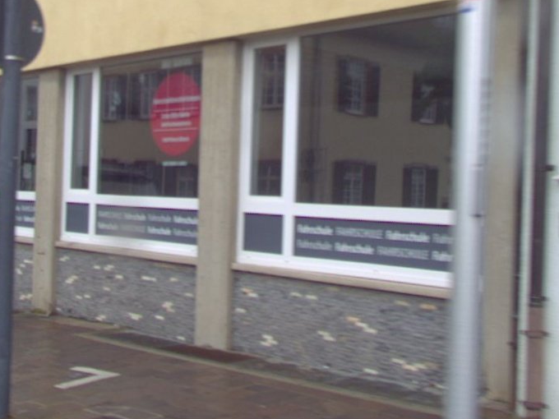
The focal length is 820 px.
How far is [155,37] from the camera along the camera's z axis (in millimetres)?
8355

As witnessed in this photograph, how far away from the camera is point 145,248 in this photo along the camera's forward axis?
28.7 feet

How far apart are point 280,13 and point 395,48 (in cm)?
224

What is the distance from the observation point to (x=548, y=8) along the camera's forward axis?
17.8 ft

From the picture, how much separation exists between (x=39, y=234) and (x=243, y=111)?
367 cm

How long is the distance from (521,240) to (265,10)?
313 centimetres

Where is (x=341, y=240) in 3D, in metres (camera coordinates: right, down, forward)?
(0.52, 0.25, 7.01)

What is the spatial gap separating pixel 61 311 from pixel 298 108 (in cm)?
428

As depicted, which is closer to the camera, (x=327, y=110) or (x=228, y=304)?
(x=228, y=304)

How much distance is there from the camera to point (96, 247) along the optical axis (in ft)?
30.3

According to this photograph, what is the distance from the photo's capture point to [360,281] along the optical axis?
267 inches

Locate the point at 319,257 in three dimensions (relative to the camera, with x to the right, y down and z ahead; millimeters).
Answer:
(335, 401, 7156)

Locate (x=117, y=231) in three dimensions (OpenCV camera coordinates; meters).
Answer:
(-1.81, 0.24, 9.07)

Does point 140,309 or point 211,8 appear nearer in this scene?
point 211,8

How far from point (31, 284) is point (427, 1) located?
629cm

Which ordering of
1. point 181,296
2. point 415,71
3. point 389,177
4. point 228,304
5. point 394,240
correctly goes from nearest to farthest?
point 394,240 → point 228,304 → point 181,296 → point 415,71 → point 389,177

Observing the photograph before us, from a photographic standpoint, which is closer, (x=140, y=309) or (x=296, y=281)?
(x=296, y=281)

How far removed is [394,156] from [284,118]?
23.2 feet

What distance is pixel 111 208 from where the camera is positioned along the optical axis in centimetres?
922

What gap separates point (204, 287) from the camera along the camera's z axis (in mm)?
7952

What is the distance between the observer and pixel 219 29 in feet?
25.4

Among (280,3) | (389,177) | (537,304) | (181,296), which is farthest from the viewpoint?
(389,177)

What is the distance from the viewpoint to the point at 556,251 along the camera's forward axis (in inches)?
210
